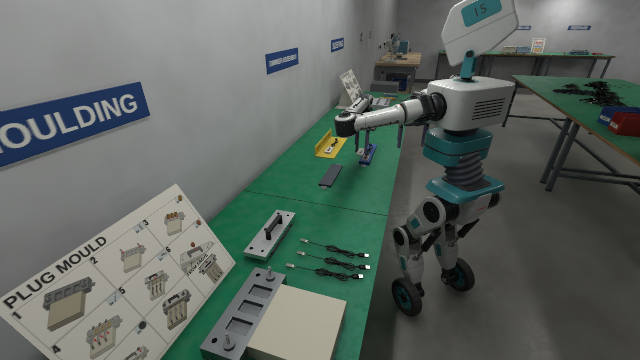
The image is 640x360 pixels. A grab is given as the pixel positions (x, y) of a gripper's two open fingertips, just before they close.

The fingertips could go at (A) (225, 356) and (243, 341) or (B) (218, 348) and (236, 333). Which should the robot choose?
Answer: B

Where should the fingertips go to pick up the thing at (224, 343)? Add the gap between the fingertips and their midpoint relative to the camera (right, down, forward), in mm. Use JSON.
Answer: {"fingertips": [[220, 349], [236, 335]], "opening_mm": 41, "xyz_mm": [-199, 354, 630]}

